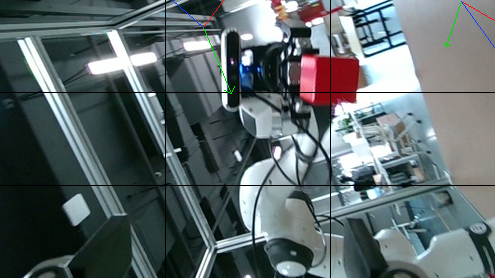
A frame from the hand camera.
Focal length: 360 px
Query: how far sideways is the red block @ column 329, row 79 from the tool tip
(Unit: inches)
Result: About 3.0 in right, I think.
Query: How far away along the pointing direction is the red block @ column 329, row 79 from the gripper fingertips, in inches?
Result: I'd say 8.1 in.
